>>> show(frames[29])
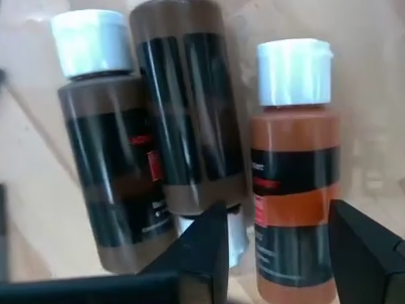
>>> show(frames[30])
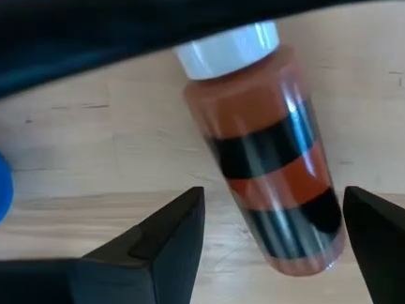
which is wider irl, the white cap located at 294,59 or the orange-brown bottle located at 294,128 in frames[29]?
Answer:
orange-brown bottle
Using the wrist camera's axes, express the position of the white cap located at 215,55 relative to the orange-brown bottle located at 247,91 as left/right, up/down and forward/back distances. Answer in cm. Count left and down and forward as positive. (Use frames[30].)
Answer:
(0.8, -1.0, 0.1)
